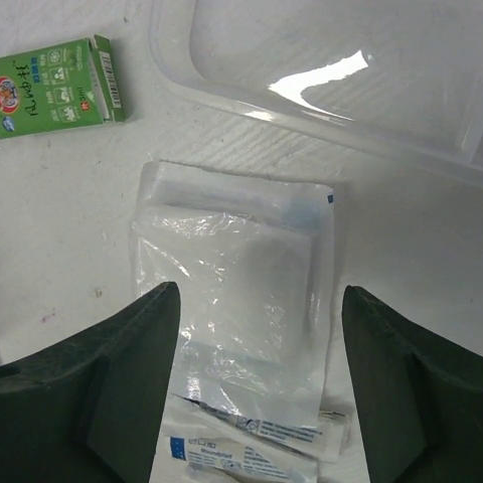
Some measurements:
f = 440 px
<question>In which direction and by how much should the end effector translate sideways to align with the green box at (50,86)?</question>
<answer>Left 3.4 in</answer>
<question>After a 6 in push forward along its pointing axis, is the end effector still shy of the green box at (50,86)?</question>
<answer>No</answer>
